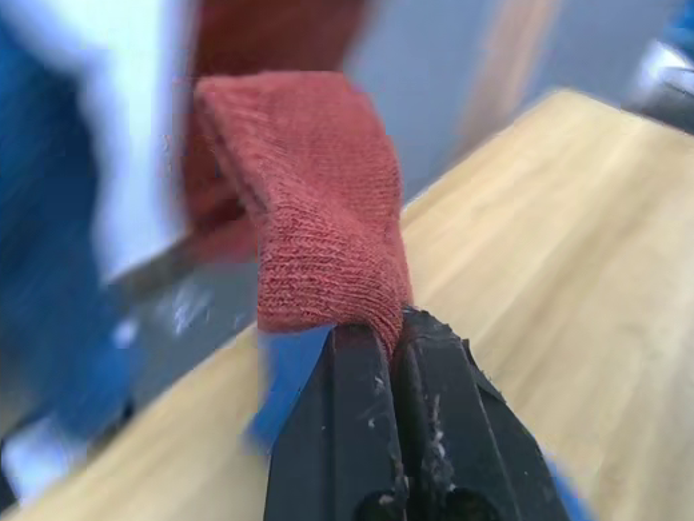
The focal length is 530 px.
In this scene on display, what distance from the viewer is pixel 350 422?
63 millimetres

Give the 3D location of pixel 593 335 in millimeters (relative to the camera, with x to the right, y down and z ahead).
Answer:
(144, 44, 305)

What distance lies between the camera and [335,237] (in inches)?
3.68

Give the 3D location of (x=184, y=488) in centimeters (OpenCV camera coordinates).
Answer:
(-7.0, 9.7, 21.8)

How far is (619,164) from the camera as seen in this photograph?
42.4 centimetres

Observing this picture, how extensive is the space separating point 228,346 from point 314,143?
175 millimetres

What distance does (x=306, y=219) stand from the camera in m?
0.09

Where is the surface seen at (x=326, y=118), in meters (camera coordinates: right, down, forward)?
(-0.005, -0.034, 0.129)

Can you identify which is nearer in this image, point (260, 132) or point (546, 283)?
point (260, 132)

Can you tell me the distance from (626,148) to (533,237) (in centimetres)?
16.0

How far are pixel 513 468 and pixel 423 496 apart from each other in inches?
0.43

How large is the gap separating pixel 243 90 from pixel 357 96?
3.4 cm

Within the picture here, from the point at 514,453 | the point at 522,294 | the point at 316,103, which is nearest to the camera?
the point at 514,453

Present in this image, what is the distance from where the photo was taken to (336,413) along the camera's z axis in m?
0.07

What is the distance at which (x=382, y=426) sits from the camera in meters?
0.06

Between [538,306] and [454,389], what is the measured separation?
0.27 metres

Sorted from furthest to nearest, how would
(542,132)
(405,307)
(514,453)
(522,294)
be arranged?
(542,132) → (522,294) → (405,307) → (514,453)

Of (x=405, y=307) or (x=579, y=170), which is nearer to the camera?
(x=405, y=307)

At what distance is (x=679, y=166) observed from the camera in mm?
429

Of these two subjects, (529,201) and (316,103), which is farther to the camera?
(529,201)

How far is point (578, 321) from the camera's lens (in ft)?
1.02

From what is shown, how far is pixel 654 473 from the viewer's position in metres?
0.24

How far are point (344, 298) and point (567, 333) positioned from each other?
25.6cm
